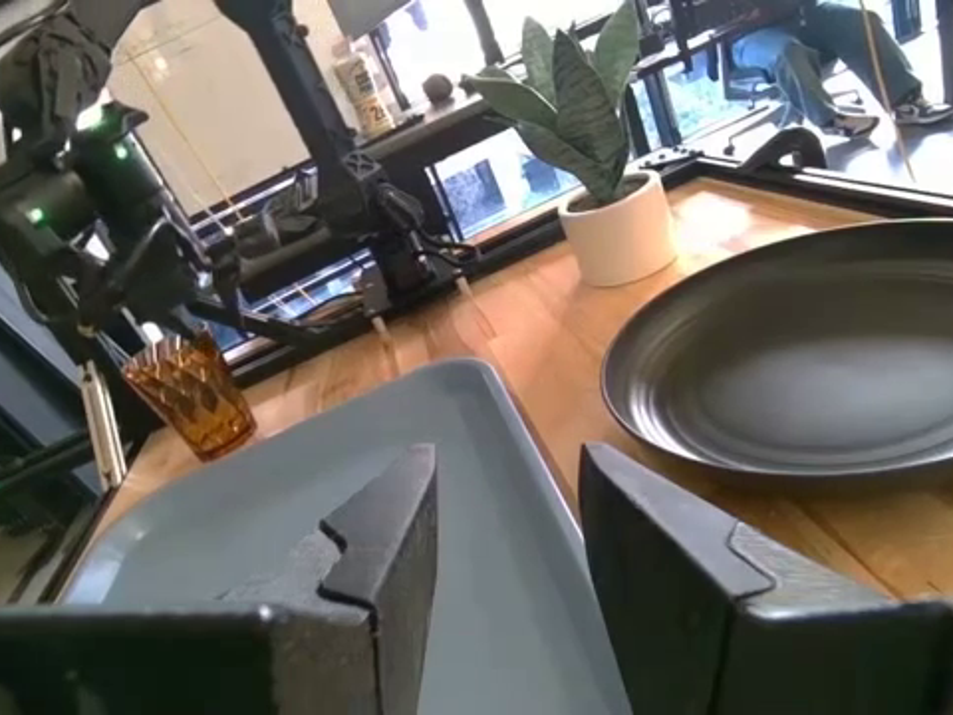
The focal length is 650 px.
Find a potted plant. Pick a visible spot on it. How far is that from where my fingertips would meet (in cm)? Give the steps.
Where the fingertips would meet: at (517, 468), depth ≈ 10.9 cm
Potted plant: at (558, 106), depth ≈ 53.4 cm
Forward = object depth - fingertip depth = 53.4 - 10.9 = 42.5 cm
Right of the fingertips ≈ 7.6 cm
Down from the fingertips ≈ -22.8 cm
Distance = √(forward² + right² + down²) = √(42.5² + 7.6² + (-22.8)²) = 48.8 cm
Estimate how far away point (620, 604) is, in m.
0.087
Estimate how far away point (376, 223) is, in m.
0.724
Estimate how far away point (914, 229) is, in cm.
40.3
